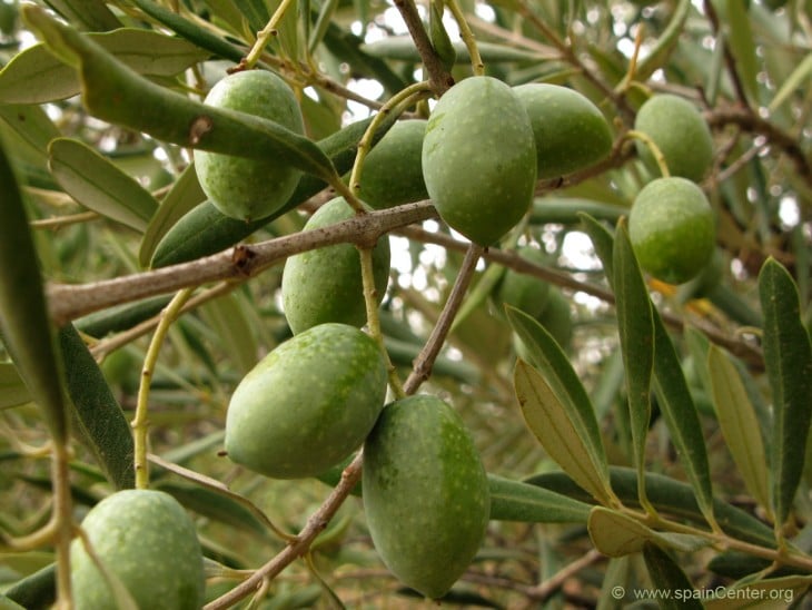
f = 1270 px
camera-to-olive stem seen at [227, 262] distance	156 mm
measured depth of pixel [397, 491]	167 mm
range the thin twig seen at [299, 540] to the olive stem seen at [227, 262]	55 mm
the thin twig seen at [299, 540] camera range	192 mm
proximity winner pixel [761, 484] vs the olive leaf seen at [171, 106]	the olive leaf seen at [171, 106]
